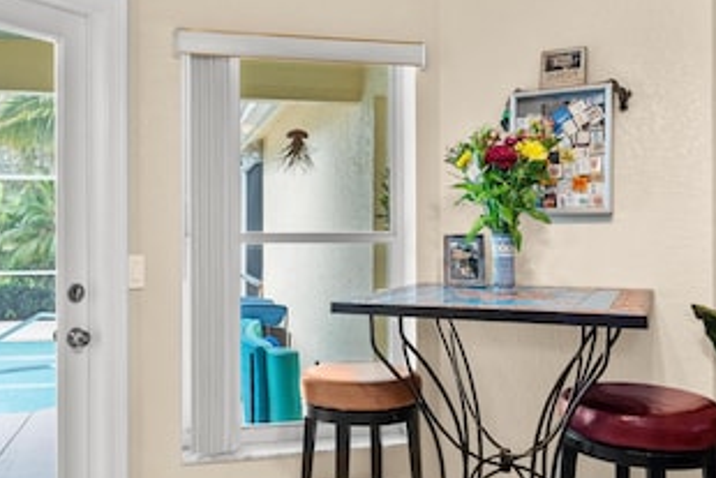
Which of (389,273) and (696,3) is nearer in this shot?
(696,3)

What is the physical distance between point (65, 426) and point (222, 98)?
133 cm

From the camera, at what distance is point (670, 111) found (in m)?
2.48

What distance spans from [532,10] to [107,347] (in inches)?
80.1

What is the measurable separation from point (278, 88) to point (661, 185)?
4.83 feet

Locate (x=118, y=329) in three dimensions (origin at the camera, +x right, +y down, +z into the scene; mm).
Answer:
(-851, 319, 2350)

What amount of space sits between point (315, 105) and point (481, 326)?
44.8 inches

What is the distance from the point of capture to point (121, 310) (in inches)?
92.8

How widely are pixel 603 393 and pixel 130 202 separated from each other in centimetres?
172

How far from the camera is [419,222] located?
113 inches

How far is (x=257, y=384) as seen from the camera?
280 centimetres

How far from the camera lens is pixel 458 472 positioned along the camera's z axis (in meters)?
2.84

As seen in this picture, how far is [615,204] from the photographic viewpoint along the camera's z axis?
2582 mm

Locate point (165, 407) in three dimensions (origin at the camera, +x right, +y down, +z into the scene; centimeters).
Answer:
(-74, 64, 255)

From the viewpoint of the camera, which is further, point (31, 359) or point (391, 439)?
point (391, 439)

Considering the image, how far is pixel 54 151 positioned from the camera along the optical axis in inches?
88.7

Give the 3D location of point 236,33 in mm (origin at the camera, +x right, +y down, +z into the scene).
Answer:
(-472, -783, 2588)

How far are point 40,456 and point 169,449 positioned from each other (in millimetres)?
487

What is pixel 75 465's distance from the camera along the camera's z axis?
7.56ft

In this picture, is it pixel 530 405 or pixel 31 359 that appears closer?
pixel 31 359

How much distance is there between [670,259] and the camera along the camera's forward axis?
8.13ft
